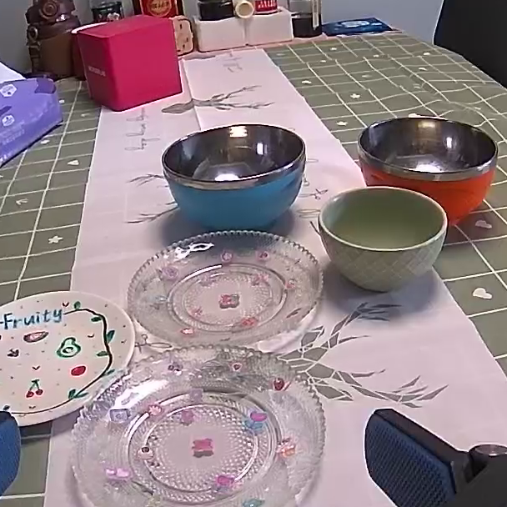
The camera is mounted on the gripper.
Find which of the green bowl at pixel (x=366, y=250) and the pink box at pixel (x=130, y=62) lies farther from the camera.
The pink box is farther.
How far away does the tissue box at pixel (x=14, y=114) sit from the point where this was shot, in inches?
The depth is 31.4 in.
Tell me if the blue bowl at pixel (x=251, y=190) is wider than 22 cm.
nope
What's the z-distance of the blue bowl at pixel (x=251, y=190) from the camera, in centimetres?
Maybe 50.5 cm.
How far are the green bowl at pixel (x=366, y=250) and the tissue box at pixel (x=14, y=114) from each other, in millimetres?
Around 558 mm.
